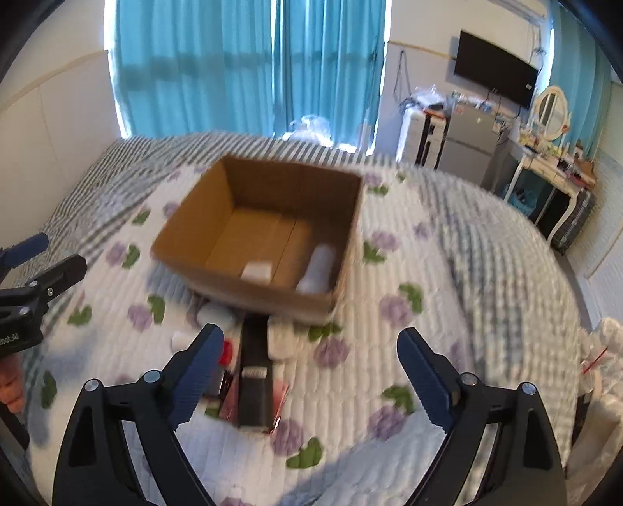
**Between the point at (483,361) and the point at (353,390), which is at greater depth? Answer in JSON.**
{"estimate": "point at (353,390)"}

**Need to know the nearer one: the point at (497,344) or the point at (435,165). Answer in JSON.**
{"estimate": "point at (497,344)"}

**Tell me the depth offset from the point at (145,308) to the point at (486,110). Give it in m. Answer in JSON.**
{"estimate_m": 0.787}

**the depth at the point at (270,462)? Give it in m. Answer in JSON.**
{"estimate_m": 0.190}

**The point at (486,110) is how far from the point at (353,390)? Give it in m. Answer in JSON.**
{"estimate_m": 1.852}

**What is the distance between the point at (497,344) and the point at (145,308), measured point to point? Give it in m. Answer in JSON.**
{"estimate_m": 0.464}

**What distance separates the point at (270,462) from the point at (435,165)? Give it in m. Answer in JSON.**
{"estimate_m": 1.856}

